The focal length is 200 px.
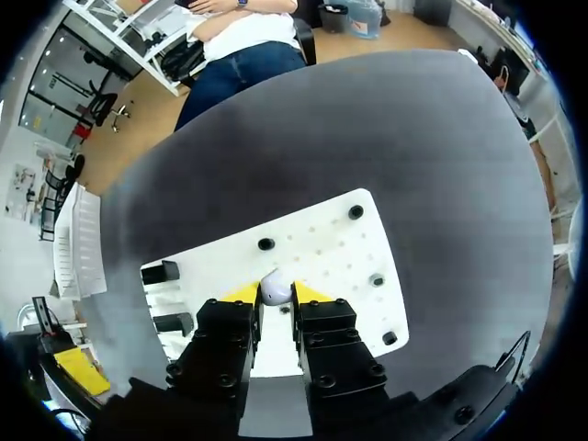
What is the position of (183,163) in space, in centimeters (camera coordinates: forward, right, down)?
(22.8, -13.2, -6.8)

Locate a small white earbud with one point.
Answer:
[275,285]

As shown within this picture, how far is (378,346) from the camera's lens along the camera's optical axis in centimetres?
13.2

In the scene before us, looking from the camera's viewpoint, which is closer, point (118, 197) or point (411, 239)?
point (411, 239)

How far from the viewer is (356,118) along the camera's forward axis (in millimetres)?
177

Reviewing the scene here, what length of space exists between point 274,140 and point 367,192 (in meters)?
0.109

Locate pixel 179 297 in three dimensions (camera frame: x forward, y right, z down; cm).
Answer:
(19.0, -12.2, 9.8)

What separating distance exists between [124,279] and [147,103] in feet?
7.778

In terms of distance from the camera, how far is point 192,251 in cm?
19.5

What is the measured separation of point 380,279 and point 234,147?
20.0 centimetres

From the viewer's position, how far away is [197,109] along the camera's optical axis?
21.98 inches

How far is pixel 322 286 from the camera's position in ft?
0.511

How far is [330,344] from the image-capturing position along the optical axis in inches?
2.53

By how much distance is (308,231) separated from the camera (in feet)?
0.547

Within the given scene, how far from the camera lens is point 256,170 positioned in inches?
7.69

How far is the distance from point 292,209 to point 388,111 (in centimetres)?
15.2

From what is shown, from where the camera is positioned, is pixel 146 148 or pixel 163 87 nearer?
pixel 146 148

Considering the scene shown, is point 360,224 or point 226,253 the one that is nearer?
point 360,224
